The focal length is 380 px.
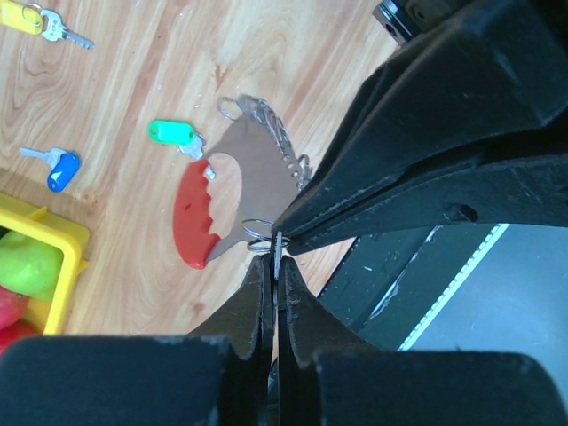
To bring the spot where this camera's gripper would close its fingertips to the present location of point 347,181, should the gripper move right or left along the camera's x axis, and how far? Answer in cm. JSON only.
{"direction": "right", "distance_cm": 2.3}

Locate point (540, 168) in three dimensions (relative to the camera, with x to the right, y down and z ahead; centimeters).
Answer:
(5.0, -0.9, 7.5)

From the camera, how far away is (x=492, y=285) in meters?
0.432

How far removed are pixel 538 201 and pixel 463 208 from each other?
0.020m

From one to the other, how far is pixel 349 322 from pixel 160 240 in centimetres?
23.8

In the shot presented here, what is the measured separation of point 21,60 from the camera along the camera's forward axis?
1.203ft

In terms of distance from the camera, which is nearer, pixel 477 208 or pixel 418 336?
pixel 477 208

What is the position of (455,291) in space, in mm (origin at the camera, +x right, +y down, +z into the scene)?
(195, 89, 436)

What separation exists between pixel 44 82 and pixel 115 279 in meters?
0.222

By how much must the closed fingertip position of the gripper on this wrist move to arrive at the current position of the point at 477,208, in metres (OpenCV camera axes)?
(0.053, -0.020, -0.050)

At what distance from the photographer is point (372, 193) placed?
0.119 meters

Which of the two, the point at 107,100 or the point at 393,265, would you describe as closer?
the point at 107,100

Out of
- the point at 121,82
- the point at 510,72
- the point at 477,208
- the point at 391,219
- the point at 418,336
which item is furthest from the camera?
the point at 418,336

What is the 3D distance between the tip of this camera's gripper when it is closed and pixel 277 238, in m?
0.010

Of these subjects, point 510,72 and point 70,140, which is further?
point 70,140

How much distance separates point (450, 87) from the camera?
7.5cm

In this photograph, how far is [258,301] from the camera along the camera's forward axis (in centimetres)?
9.6

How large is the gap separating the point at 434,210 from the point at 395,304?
358 millimetres

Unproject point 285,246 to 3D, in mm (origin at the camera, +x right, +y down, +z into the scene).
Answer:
(0, 13, 151)

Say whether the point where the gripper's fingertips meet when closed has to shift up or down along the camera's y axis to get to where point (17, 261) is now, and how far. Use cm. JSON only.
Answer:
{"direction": "down", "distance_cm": 2.8}

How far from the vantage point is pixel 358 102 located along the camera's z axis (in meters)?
0.156

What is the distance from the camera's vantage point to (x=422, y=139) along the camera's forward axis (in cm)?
9.3

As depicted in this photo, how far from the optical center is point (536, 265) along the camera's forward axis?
0.423 metres

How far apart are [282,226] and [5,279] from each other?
1.140ft

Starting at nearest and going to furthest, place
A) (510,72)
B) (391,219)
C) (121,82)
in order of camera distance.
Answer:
1. (510,72)
2. (391,219)
3. (121,82)

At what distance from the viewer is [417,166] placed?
0.105 metres
